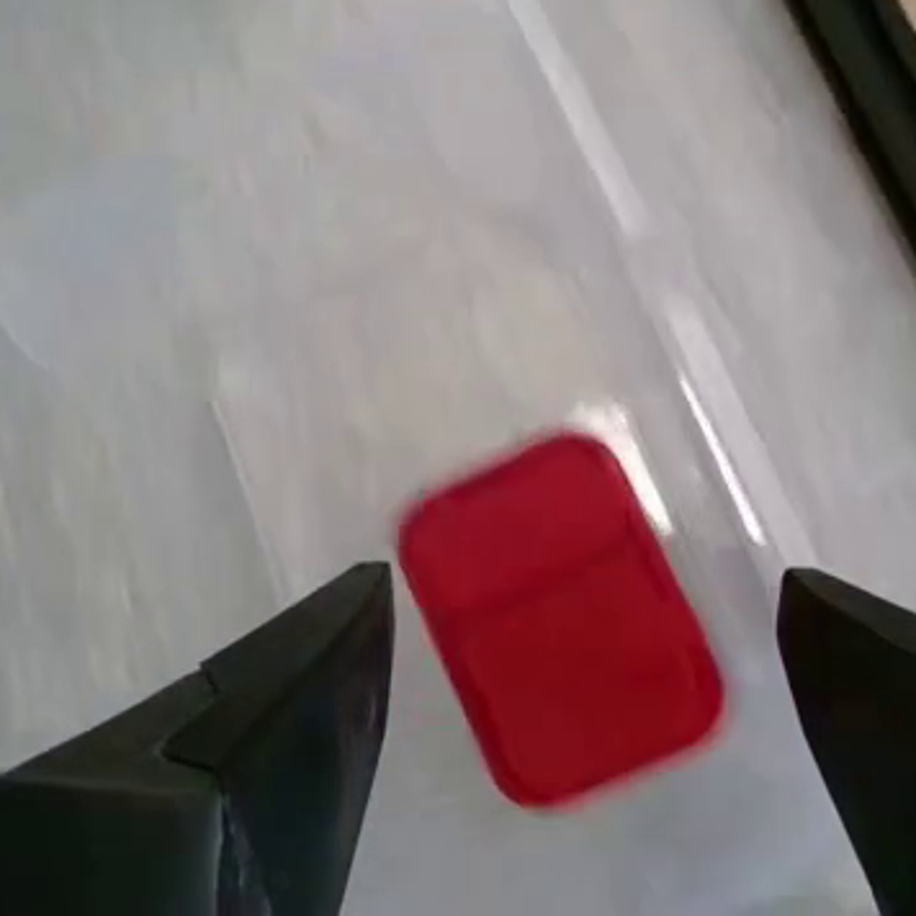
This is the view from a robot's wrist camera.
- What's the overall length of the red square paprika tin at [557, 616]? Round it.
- about 6 cm
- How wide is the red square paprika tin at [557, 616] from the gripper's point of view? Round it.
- about 5 cm
